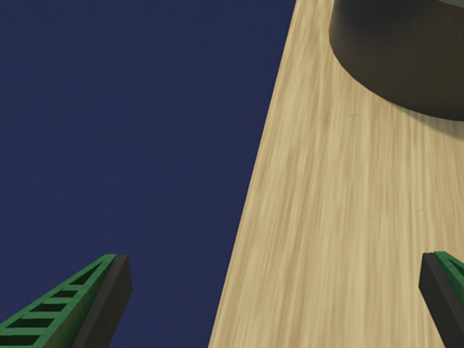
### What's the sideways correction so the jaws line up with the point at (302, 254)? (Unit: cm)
0.9 centimetres right

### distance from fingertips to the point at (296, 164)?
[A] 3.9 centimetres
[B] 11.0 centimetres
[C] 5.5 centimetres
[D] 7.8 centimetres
D

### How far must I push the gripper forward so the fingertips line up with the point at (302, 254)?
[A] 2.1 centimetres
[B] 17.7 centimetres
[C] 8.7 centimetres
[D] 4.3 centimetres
D

